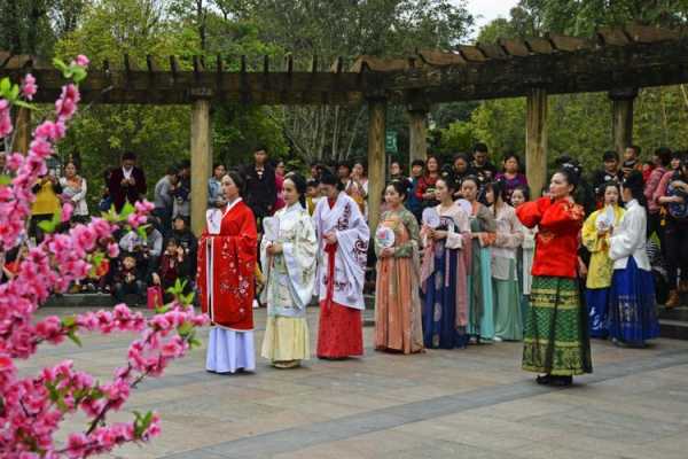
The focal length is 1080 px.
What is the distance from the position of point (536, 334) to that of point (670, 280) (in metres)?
4.26

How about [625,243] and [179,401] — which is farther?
[625,243]

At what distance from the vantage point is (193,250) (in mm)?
13555

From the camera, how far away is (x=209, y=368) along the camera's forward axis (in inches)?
352

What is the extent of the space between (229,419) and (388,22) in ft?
93.3

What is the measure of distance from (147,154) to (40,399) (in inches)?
1025

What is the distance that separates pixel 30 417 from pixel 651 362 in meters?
8.05

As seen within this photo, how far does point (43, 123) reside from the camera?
276 centimetres

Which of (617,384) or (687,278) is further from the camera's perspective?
(687,278)

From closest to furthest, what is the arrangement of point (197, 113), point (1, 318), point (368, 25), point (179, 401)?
1. point (1, 318)
2. point (179, 401)
3. point (197, 113)
4. point (368, 25)

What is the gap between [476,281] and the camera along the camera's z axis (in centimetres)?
1113

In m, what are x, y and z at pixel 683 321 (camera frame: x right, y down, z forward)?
(3.75, 1.02, 11.95)

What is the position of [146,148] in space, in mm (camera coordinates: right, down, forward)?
(-5145, -2103, 28141)

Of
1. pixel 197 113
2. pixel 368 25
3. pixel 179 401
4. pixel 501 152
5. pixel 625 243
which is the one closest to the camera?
pixel 179 401

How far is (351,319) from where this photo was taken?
9852mm

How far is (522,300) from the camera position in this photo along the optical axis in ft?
38.4

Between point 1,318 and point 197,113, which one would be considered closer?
point 1,318

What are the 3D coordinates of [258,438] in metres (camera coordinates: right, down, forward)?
(-0.51, 1.26, 6.50)

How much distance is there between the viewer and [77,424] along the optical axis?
6797 mm

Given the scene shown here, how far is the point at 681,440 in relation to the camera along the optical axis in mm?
6703

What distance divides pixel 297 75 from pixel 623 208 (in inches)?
213

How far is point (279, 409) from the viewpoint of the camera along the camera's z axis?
745 cm

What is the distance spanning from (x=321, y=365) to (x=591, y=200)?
8.98ft
